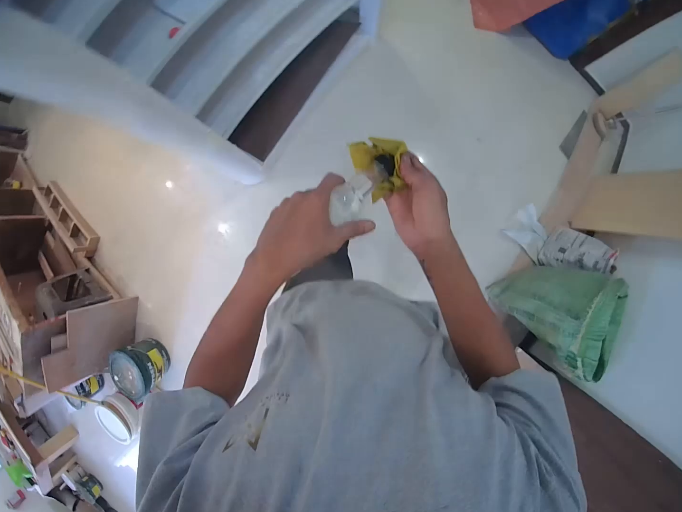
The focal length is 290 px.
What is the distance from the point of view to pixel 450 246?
1.174ft

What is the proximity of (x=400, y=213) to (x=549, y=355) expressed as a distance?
120.3cm

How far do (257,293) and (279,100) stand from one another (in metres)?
1.076

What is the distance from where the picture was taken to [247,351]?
34.8 centimetres

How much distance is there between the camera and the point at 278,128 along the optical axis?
122.7cm

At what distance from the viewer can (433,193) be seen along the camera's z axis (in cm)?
36.2

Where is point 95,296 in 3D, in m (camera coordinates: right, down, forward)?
(-1.510, 0.208, 1.297)

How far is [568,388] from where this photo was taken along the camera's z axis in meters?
0.838

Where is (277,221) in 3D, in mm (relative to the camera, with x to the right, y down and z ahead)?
(-75, -42, 342)

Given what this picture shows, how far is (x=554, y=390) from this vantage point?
28.2cm

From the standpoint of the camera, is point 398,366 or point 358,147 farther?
point 358,147

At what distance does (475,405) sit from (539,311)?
110.8cm

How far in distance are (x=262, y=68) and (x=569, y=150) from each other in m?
1.684

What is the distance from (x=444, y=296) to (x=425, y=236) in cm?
8.7

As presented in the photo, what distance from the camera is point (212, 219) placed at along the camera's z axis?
137.8 cm

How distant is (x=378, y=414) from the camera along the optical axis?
0.722 ft

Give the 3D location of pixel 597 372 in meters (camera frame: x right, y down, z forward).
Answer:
(0.971, 0.417, 0.703)

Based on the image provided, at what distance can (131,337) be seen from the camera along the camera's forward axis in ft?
4.811

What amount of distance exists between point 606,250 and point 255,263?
4.985 ft
